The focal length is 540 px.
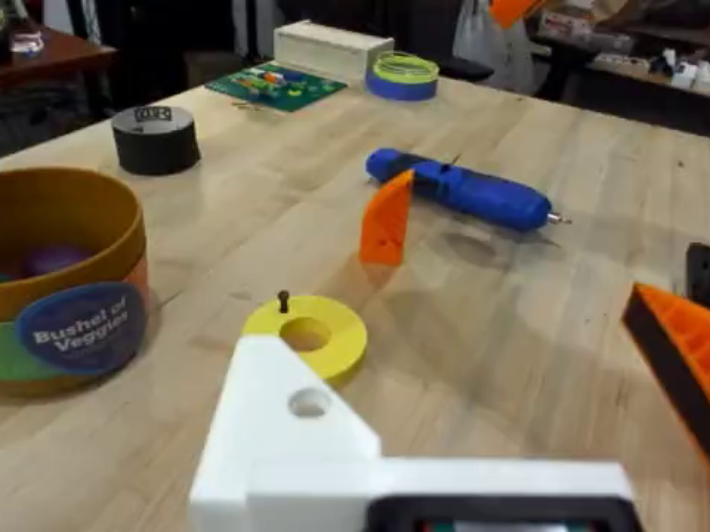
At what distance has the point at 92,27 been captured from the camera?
240.4cm

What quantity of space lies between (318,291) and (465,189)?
0.671ft

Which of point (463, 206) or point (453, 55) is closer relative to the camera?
point (463, 206)

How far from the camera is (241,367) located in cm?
14.3

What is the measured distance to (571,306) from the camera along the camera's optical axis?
0.461m

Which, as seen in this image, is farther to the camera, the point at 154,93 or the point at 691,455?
the point at 154,93

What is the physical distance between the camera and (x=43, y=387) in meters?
0.342

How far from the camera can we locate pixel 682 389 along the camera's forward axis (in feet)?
0.538

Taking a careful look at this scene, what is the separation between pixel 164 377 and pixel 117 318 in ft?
0.177

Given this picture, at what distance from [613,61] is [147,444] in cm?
183.5

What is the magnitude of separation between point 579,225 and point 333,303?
31.5cm

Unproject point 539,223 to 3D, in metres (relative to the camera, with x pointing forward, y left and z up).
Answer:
(0.542, -0.188, 0.043)

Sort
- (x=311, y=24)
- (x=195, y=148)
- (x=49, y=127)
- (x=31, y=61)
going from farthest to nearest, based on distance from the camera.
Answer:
(x=49, y=127), (x=31, y=61), (x=311, y=24), (x=195, y=148)

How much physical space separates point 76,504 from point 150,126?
16.93 inches

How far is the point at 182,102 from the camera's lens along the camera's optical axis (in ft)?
2.637

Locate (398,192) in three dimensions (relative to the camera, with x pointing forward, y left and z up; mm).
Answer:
(455, -37, 62)

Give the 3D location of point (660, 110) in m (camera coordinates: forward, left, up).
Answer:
(1.767, -1.023, 0.522)

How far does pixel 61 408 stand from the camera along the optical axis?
34.6 centimetres

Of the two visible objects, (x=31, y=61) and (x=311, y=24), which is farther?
(x=31, y=61)

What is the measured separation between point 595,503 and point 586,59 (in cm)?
189.2

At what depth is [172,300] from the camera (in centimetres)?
43.6

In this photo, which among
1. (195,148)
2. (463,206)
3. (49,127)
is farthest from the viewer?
(49,127)

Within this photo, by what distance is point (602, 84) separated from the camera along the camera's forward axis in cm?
182.2
